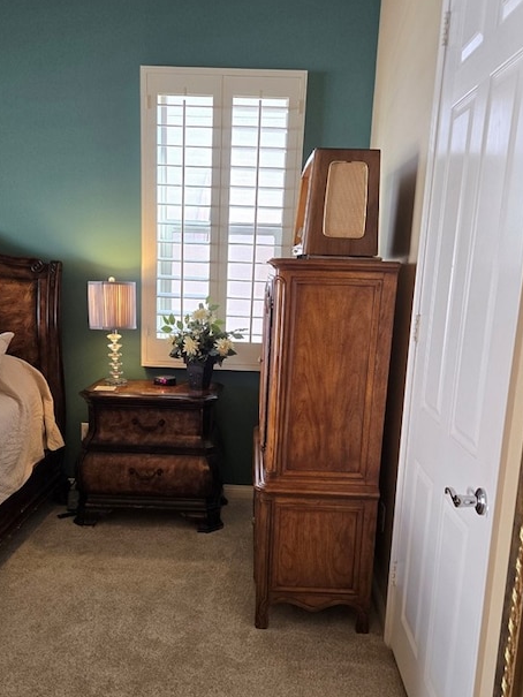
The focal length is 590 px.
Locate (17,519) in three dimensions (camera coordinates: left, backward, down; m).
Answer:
(1.23, -2.87, 0.86)

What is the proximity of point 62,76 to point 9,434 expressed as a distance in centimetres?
204

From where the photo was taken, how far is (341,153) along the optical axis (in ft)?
7.58

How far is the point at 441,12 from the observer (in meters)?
2.08

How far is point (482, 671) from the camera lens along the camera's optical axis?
51.8 inches

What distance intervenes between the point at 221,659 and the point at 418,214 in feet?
5.91

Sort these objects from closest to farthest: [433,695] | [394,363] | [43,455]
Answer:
1. [433,695]
2. [394,363]
3. [43,455]

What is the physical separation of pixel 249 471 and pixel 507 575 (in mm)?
2547

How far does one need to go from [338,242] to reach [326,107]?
1.51 meters

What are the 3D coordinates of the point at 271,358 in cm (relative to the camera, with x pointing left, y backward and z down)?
(-4, -237, 5)

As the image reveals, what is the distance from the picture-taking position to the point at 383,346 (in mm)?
2220

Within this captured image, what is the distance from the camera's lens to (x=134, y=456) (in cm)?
314

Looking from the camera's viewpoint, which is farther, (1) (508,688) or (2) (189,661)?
(2) (189,661)

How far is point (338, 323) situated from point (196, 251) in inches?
60.2

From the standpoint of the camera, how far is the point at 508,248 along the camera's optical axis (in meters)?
1.36

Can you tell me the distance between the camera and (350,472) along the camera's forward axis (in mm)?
2272

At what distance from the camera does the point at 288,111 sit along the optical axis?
3434mm

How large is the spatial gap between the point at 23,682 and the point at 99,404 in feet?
4.91

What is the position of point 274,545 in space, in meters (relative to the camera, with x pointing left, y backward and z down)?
(-0.05, -2.28, 0.78)

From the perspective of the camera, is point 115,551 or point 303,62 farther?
point 303,62

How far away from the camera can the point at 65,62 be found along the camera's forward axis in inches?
135

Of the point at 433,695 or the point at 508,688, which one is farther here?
the point at 433,695

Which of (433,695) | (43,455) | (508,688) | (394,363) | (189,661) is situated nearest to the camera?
(508,688)
